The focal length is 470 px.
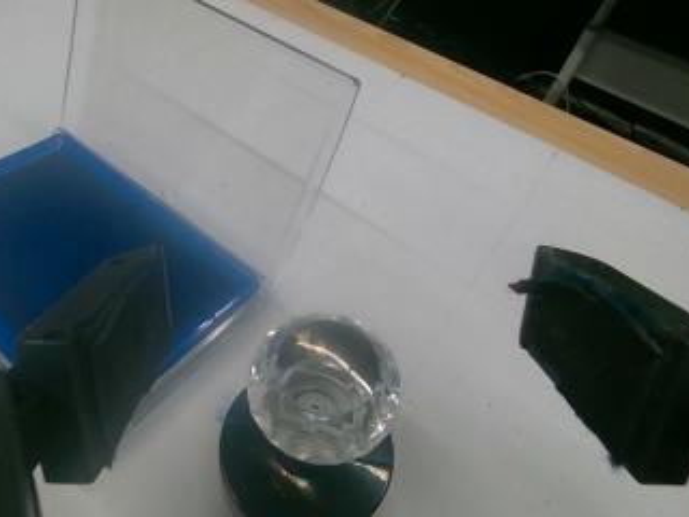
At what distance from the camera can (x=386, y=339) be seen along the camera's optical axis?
0.649 feet

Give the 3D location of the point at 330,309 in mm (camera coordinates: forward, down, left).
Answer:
(202, 22, 6)

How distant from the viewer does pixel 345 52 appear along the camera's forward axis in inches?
14.24

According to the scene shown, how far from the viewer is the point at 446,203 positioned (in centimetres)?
26.4

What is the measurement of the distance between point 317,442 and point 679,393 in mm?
65

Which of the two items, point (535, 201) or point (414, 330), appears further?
point (535, 201)

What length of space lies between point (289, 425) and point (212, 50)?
0.143 meters

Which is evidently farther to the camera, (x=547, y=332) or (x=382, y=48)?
(x=382, y=48)

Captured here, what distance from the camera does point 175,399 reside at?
163 millimetres

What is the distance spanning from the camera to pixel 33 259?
172 millimetres

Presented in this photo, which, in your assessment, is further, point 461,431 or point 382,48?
point 382,48

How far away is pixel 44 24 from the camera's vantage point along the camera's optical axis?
12.21 inches

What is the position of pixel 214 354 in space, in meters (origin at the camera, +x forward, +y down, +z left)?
(0.177, 0.037, 0.050)

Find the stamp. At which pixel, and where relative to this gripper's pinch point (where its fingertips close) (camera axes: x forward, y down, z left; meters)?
[321, 416], offset (-0.012, 0.028, 0.005)

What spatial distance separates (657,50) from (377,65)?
139.4 centimetres

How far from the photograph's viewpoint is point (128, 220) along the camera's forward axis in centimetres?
19.3

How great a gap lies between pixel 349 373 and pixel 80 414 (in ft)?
0.183

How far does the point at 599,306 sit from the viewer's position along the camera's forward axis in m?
0.079
